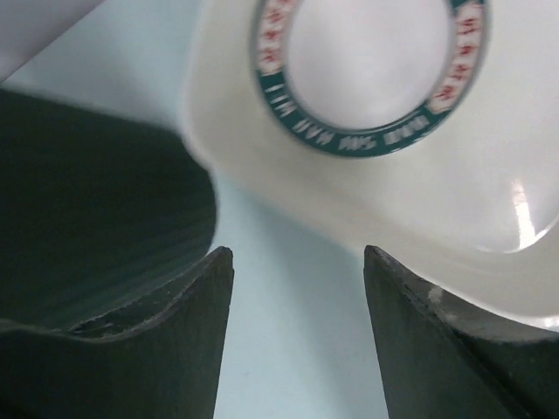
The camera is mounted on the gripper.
1. How far in the gripper's pointing direction does the white dish at (515, 207) lie beyond the fingertips in mm? No need to be exact.
119 millimetres along the approach axis.
2. How far is the white dish at (515, 207) laterally from where the fingertips are in mm? No need to be exact.
About 181 millimetres to the right, I think.
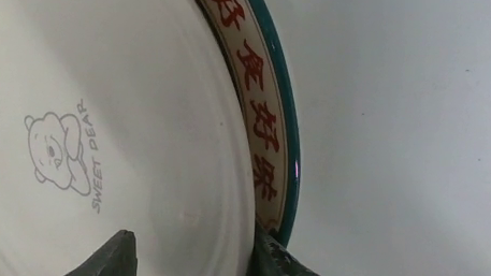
3. How far in the gripper's pointing direction does the plate at (68, 119) lie beyond the fingertips in mm? No need to be exact.
45 millimetres along the approach axis.
4. How far is the plate at (68, 119) laterally from where the fingertips are in mm? No need to be exact.
About 46 millimetres to the left, I think.
